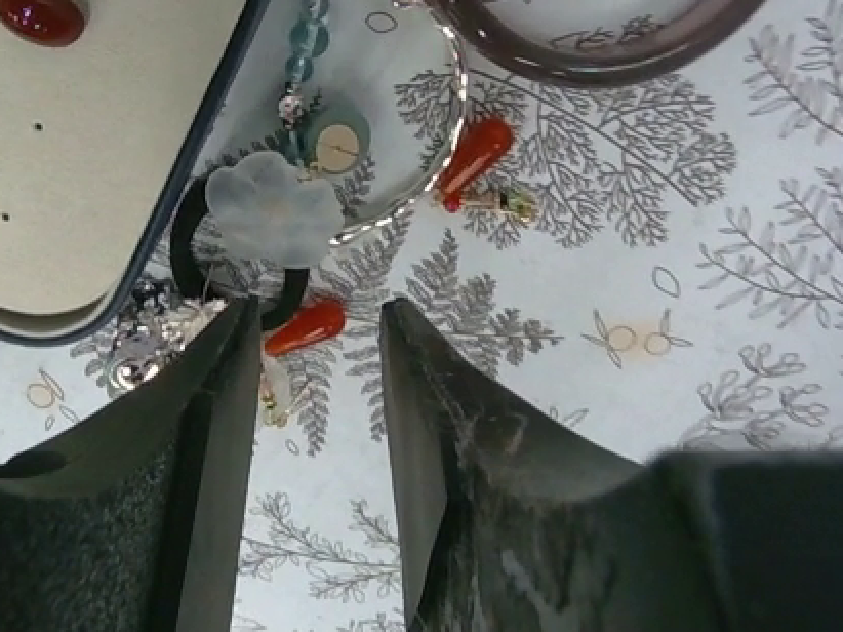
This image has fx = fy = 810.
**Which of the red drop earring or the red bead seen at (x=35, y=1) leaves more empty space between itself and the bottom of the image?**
the red bead

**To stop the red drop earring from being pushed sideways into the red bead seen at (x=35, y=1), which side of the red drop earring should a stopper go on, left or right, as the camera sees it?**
left

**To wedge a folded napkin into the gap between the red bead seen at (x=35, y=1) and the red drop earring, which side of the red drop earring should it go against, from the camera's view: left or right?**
left

